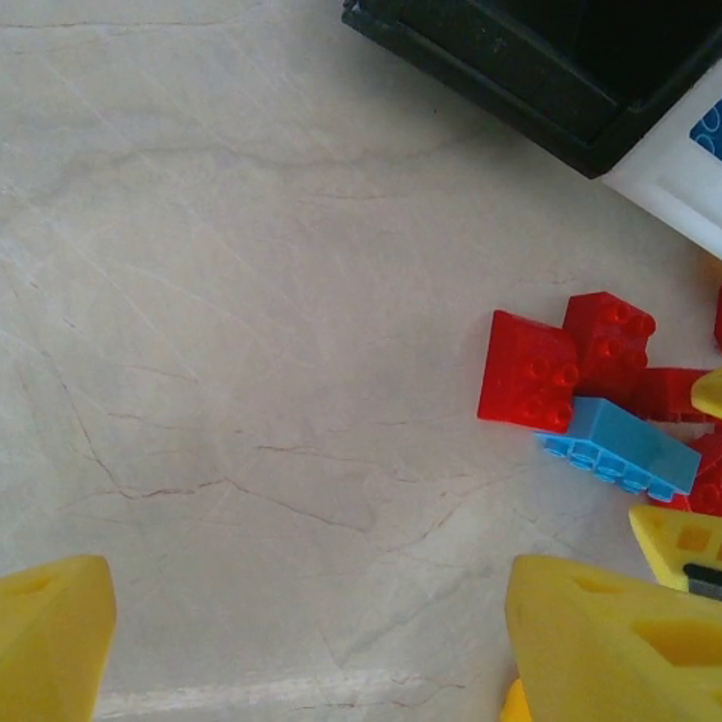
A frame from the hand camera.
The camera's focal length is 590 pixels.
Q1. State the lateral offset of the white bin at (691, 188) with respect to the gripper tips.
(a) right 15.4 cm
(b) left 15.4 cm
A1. (a)

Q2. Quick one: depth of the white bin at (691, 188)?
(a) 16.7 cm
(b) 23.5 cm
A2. (b)

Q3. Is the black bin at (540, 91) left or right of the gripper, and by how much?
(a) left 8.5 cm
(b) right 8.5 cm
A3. (b)

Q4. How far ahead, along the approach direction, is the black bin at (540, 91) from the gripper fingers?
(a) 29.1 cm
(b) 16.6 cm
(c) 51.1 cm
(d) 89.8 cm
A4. (b)

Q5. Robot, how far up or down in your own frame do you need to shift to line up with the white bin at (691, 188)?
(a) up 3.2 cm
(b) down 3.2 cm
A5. (a)

